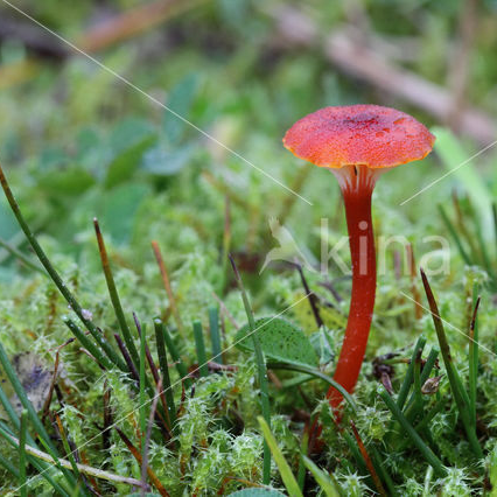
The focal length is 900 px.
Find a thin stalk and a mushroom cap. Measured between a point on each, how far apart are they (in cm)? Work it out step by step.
Thin stalk: pixel (258, 365), depth ≈ 13.6 cm
Mushroom cap: pixel (358, 137), depth ≈ 13.4 cm
Gap across the image ≈ 3.8 cm
Depth gap = 13.6 − 13.4 = 0.2 cm
Total distance = √(gap across the image² + depth gap²) = √(3.8² + 0.2²) = 3.8 cm
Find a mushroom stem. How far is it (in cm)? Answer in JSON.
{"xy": [361, 273], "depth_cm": 14.8}
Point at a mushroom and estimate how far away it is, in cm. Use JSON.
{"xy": [357, 177], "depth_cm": 14.3}
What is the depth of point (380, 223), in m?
0.211
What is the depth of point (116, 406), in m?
0.149
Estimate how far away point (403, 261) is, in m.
0.203
